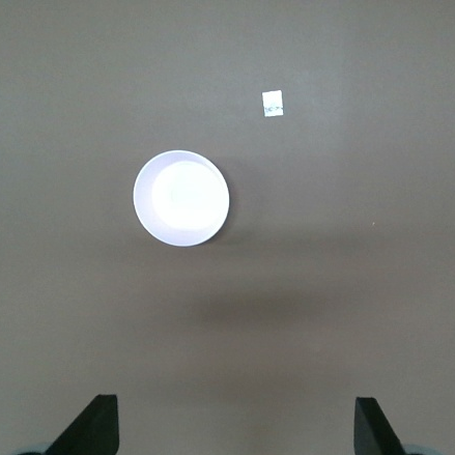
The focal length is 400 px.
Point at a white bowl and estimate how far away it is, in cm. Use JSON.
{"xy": [180, 189], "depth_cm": 54.0}
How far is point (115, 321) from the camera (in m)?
0.585
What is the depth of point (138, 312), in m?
0.582
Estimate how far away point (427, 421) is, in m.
0.623
